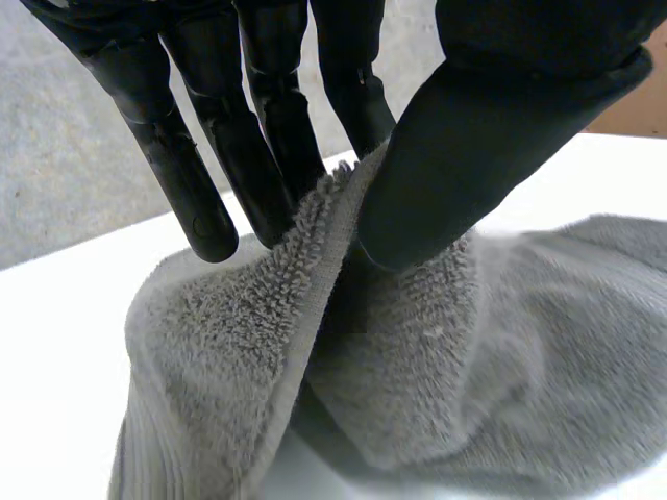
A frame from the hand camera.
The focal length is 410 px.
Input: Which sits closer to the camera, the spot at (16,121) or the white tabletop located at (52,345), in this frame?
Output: The white tabletop located at (52,345).
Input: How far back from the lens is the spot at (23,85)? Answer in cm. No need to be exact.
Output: 56 cm.
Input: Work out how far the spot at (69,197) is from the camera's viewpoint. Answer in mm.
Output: 631 mm.
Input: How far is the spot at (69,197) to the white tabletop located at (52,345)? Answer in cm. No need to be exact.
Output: 32 cm.
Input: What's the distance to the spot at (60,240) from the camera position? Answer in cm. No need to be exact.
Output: 64 cm.
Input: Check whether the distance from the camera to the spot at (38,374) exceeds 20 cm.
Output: Yep.
